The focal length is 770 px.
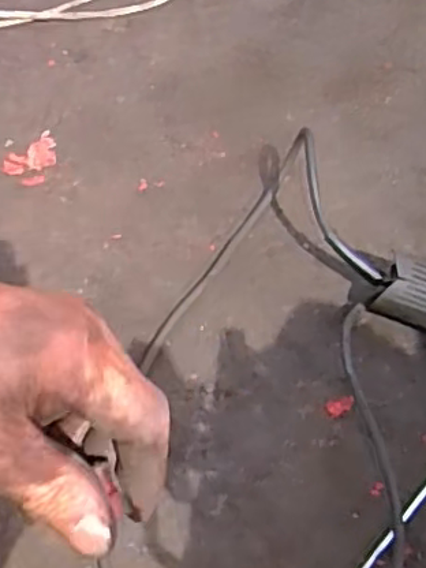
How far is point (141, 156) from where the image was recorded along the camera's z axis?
2.633 feet

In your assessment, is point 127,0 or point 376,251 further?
point 127,0

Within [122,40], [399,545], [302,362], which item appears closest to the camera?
[399,545]

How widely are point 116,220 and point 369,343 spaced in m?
0.274

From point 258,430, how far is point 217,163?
11.39 inches

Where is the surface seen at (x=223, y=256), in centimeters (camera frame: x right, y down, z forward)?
(1.0, -2.8, 75.0)

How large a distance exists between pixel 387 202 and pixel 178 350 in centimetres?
26.7

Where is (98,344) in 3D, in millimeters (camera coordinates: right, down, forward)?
(-38, 20, 259)

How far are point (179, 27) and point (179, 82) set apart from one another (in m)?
0.098

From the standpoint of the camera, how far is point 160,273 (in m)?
0.739

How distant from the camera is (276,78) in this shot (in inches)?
34.31

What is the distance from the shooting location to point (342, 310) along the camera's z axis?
715 mm

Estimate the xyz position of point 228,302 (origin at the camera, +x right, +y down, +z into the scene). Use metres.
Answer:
(0.015, 0.017, 0.726)

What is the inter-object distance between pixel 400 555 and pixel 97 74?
0.591m

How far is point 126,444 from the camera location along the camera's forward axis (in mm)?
274

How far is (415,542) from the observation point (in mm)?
628

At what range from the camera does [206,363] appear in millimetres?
699

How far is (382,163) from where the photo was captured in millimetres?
811

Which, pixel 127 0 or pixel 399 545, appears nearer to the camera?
pixel 399 545

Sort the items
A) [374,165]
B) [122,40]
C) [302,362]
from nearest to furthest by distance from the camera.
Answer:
[302,362], [374,165], [122,40]

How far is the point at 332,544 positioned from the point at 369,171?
0.376 metres

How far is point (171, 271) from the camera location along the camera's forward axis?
2.430ft
